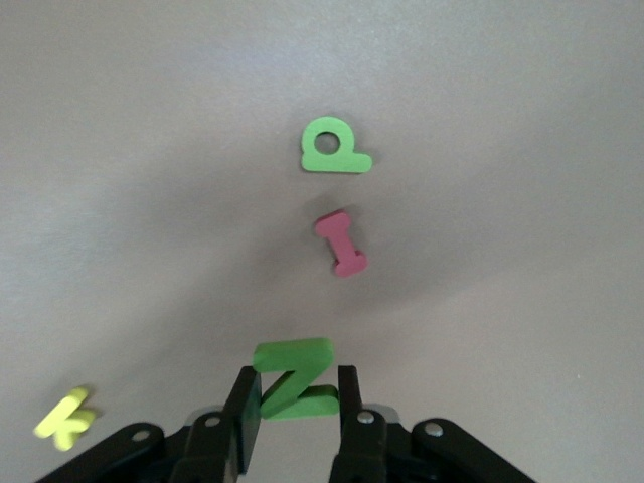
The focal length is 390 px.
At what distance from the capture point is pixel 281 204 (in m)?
0.189

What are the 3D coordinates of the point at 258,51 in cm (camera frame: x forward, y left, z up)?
(16.8, 2.9, 8.3)

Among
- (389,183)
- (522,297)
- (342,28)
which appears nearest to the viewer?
(342,28)

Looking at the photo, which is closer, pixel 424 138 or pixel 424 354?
pixel 424 138

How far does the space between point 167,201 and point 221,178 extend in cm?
2.9

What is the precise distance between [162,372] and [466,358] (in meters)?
0.170

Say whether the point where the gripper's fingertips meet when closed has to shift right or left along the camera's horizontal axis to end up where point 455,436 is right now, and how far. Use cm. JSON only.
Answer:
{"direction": "right", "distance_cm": 4.6}

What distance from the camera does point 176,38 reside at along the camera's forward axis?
16.6cm

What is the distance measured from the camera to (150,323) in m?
0.205

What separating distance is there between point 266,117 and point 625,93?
16.6cm

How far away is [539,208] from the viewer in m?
0.194

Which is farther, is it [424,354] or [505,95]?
[424,354]

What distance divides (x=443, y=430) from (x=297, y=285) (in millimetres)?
110

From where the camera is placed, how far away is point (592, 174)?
190 millimetres

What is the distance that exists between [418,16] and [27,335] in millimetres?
249

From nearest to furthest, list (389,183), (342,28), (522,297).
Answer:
(342,28)
(389,183)
(522,297)

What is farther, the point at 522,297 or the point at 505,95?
the point at 522,297

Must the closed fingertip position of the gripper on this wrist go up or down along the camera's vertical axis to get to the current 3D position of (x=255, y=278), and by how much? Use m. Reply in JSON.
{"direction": "up", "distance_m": 0.042}

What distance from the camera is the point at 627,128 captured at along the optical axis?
184 mm

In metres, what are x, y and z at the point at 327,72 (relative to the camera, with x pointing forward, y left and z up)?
(0.172, -0.001, 0.075)

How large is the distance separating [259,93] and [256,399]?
12.9cm

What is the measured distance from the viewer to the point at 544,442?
24.1 centimetres

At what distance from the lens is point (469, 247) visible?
19.9 cm

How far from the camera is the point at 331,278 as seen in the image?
201mm

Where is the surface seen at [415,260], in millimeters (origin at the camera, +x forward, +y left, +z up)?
(200, -47, -9)

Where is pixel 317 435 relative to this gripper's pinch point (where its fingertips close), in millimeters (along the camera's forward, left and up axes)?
(68, -7, -55)

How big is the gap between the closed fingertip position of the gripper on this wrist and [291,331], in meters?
0.048
